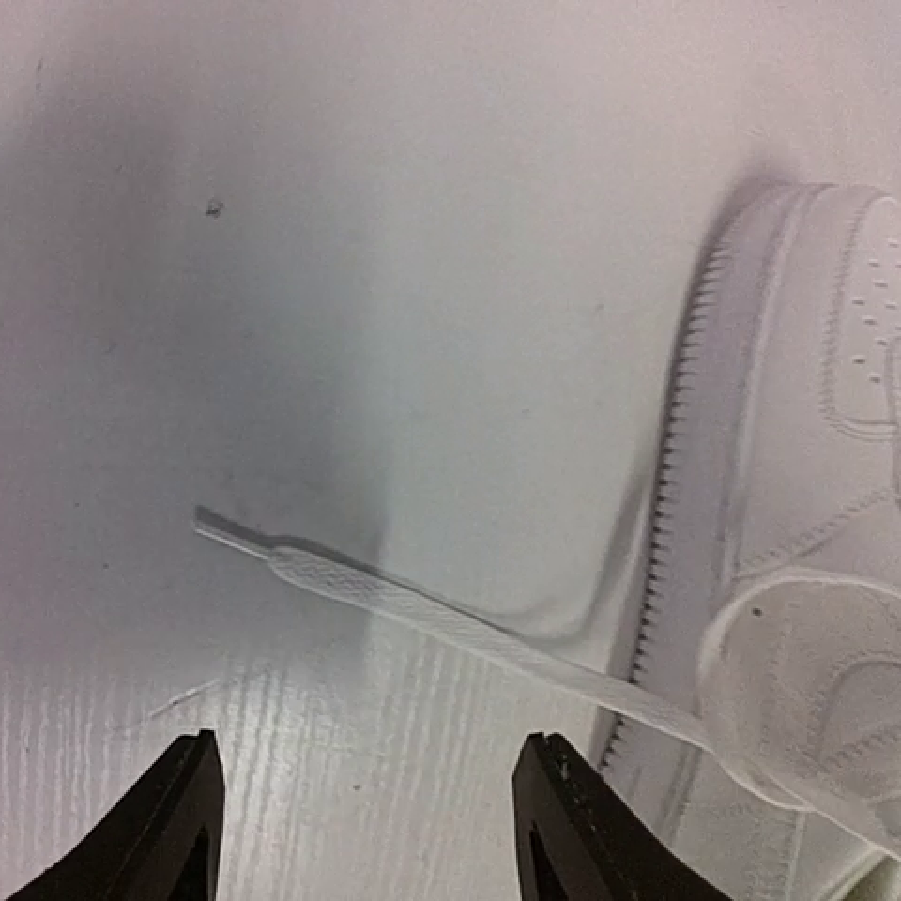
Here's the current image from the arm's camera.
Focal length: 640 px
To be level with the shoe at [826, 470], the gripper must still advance 0.06 meters.
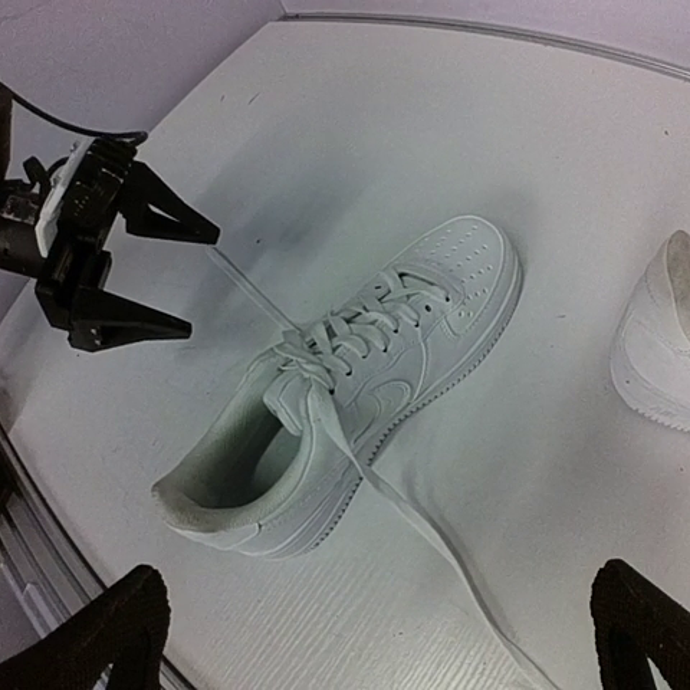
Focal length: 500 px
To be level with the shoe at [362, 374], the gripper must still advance 0.16 meters.
